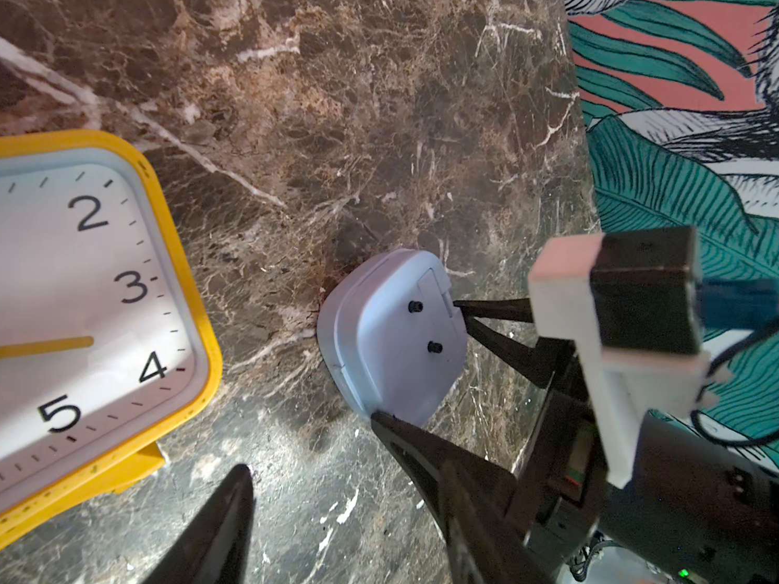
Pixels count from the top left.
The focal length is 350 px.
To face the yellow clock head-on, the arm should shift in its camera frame up.
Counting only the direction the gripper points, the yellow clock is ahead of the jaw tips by 1.1in.
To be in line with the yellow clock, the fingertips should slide 3.8in left.
